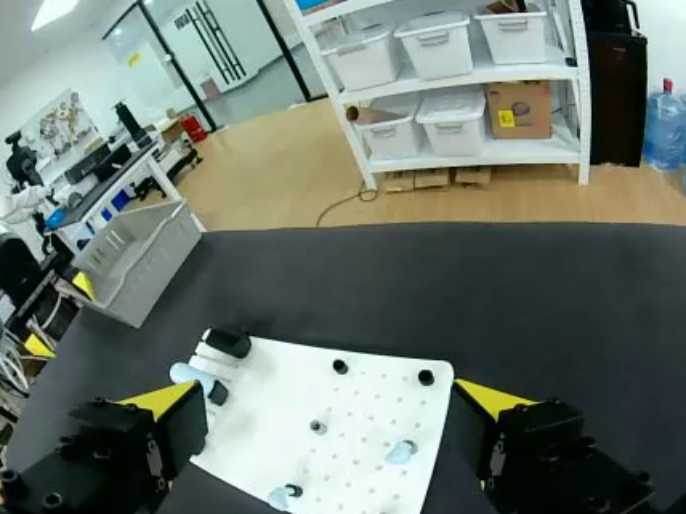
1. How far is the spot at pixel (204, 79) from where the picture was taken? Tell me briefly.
The spot at pixel (204, 79) sits about 3.54 m away.
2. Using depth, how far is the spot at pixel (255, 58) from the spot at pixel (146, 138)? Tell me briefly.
About 1.46 m apart.
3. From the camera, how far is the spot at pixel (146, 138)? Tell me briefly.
Roughly 2.95 m from the viewpoint.
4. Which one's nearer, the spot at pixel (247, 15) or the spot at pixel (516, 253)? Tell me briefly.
That's the spot at pixel (516, 253).
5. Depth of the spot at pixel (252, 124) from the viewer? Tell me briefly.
Depth: 3.65 m.
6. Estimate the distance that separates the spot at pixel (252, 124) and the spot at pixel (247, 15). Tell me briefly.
1.32 m or so.
